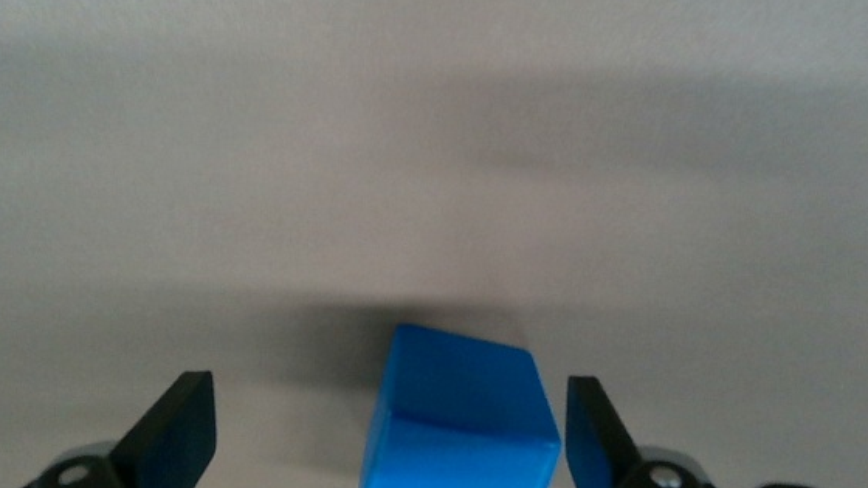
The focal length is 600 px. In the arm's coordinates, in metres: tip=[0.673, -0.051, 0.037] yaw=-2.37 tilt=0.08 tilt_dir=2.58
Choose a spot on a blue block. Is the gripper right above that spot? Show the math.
Blue block: pixel (454, 440)
Where the gripper would land: (397, 384)
Error right in the picture ≈ 0.016 m
Error up in the picture ≈ -0.010 m
Picture right, in the arm's axes = (cos(yaw), sin(yaw)) = (cos(-2.37), sin(-2.37)) = (-0.717, -0.697)
Picture up, in the arm's axes = (-sin(yaw), cos(yaw)) = (0.697, -0.717)
Move = error right × picture right + error up × picture up = 0.016 × (-0.717, -0.697) + (-0.010) × (0.697, -0.717) = (-0.018, -0.004) m
Target = tip + move = (0.673, -0.051) + (-0.018, -0.004) = (0.655, -0.055) m
Distance to move = √((-0.018)² + (-0.004)²) = 0.018 m
Lined up (within 0.02 m)? 0.018 < 0.02, so yes
